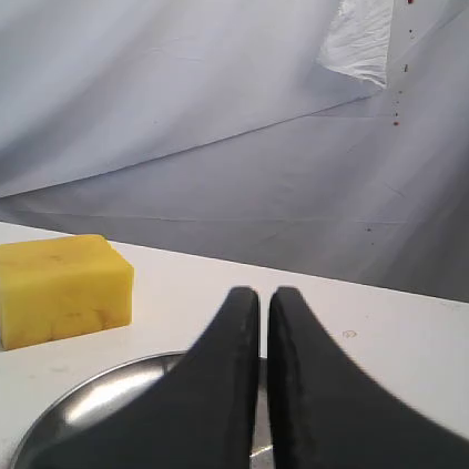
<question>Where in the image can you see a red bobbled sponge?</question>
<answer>The camera can't see the red bobbled sponge from here.</answer>
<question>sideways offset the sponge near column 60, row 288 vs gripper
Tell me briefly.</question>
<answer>Approximately 18.0 cm left.</answer>
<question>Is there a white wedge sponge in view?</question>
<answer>No</answer>
